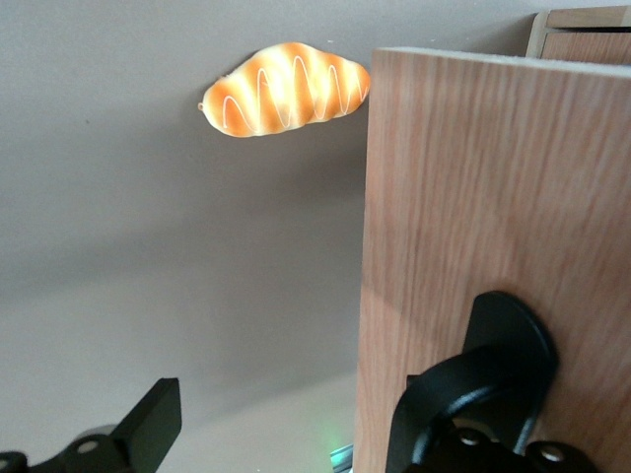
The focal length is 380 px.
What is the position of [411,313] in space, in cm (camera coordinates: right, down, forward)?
(4.2, 3.2, 17.1)

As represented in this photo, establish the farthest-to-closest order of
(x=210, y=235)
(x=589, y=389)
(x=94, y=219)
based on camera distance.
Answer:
(x=210, y=235) > (x=94, y=219) > (x=589, y=389)

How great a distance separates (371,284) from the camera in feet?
0.652

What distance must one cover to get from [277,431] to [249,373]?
12.4 cm

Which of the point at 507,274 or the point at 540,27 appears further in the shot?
the point at 540,27

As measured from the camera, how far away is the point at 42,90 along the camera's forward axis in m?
0.260

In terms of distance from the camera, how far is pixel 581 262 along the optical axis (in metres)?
0.097

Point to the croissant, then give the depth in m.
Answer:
(286, 89), 0.276 m

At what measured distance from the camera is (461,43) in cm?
34.7

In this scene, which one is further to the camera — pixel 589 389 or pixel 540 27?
pixel 540 27

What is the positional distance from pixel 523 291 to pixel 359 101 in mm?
239

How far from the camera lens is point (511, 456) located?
0.100m

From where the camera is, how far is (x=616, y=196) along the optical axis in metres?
0.087

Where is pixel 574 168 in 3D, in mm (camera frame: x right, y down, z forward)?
(64, -18, 94)

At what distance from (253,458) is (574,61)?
23.16 inches

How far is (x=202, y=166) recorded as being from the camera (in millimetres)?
319

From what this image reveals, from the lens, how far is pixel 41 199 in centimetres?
29.0

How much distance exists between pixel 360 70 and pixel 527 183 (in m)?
0.235
